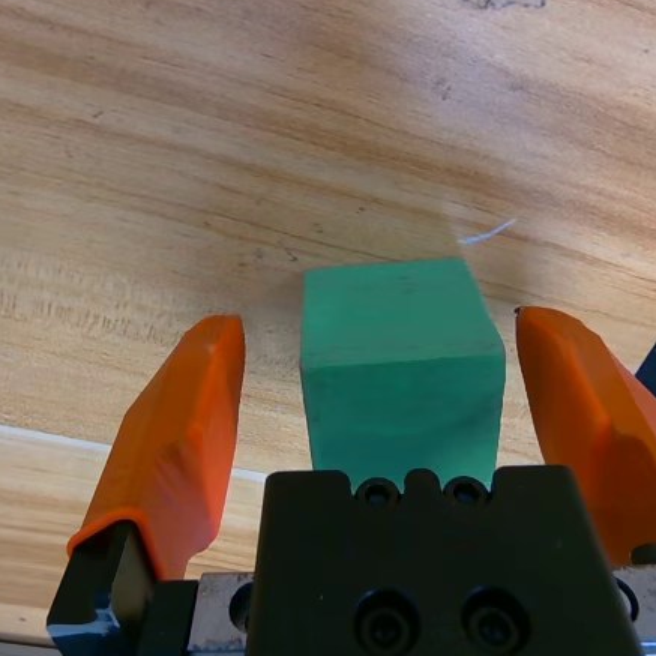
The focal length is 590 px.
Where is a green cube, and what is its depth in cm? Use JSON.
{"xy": [401, 349], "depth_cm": 11.6}
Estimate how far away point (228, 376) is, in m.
0.124
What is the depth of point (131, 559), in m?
0.081
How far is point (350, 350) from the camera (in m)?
0.117
